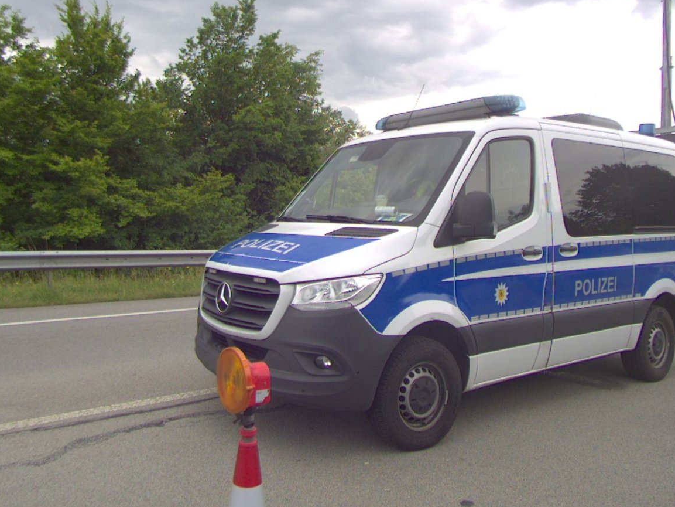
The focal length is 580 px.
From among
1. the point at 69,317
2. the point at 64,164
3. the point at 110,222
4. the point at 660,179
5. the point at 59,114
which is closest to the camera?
the point at 660,179

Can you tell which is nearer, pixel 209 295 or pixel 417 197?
pixel 209 295

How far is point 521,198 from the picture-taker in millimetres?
4746

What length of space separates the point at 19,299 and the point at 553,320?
7.62 meters

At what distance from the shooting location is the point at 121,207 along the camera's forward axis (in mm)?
14079

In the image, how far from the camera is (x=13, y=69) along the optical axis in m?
14.1

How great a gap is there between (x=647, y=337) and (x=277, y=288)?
4006 millimetres

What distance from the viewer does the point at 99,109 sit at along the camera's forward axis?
52.1ft

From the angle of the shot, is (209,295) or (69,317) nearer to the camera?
(209,295)

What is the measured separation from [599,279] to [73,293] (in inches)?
309

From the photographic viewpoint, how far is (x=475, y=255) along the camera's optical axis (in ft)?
13.8

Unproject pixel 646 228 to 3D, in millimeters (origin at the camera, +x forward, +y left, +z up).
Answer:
(5717, -2881, 241)

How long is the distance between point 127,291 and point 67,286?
1.53 m

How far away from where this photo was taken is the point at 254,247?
397 centimetres

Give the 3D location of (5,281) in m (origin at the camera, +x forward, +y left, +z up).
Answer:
(11.61, 7.00, -0.58)

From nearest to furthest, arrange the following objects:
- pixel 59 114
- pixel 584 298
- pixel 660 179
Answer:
pixel 584 298 → pixel 660 179 → pixel 59 114

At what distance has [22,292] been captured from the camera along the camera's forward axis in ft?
29.8

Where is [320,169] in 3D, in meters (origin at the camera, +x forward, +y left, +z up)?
(5.42, 0.17, 0.77)

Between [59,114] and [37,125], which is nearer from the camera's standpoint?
[59,114]

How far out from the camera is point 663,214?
5.96m

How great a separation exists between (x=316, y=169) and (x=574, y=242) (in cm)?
232

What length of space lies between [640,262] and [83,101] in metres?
14.0

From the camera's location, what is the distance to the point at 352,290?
3.59m
